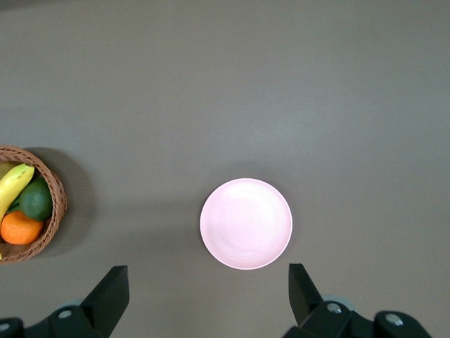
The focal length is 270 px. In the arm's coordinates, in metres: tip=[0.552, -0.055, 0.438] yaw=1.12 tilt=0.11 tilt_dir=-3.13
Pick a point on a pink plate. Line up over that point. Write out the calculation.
Pink plate: at (246, 218)
Where the gripper would land: (229, 193)
Gap right in the image: about 0.036 m
Gap up in the image: about -0.055 m
Image right, in the arm's axes = (cos(yaw), sin(yaw)) = (cos(1.12), sin(1.12)) = (0.436, 0.900)
Image up, in the arm's axes = (-sin(yaw), cos(yaw)) = (-0.900, 0.436)
Move = gap right * image right + gap up * image up = 0.036 * (0.436, 0.900) + (-0.055) * (-0.900, 0.436) = (0.065, 0.008) m
Goal = tip + move = (0.552, -0.055) + (0.065, 0.008) = (0.617, -0.047) m
Length of the move = sqrt(0.065^2 + 0.008^2) = 0.065 m
Lined up before moving (within 0.02 m)? 0.065 >= 0.02, so no
